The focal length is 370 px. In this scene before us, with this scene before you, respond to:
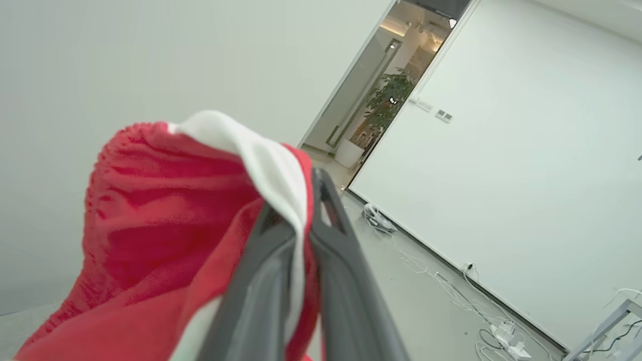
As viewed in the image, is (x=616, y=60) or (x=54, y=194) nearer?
(x=54, y=194)

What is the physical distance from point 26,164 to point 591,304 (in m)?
3.904

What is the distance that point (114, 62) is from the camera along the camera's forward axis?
20.96 inches

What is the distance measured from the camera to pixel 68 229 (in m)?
0.649

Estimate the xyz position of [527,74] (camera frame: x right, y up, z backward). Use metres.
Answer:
(1.902, 0.990, -3.473)

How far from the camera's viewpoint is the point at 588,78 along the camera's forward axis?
3.251 metres

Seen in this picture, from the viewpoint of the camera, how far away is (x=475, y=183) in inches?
142.36

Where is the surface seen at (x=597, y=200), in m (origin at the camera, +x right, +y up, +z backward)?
(2.284, -0.161, -3.190)

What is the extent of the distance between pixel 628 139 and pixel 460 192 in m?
1.366

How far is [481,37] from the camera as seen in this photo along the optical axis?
368.8cm

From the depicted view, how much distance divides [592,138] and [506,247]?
3.843 ft

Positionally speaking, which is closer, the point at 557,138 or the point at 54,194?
the point at 54,194

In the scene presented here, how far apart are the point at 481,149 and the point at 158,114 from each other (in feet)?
11.405

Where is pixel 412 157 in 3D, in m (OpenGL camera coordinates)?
(0.945, 0.247, -3.907)

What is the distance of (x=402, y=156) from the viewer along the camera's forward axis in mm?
3950

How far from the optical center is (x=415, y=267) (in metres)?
3.073

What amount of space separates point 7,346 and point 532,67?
13.227 ft

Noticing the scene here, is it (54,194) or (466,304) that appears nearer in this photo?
(54,194)

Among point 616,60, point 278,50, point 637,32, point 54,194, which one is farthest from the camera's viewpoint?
point 616,60

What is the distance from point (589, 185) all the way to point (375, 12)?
3057mm

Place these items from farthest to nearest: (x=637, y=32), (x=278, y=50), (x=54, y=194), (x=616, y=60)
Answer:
(x=616, y=60)
(x=637, y=32)
(x=278, y=50)
(x=54, y=194)

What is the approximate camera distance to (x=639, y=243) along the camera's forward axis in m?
3.052

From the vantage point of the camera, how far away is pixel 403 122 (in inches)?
156.28
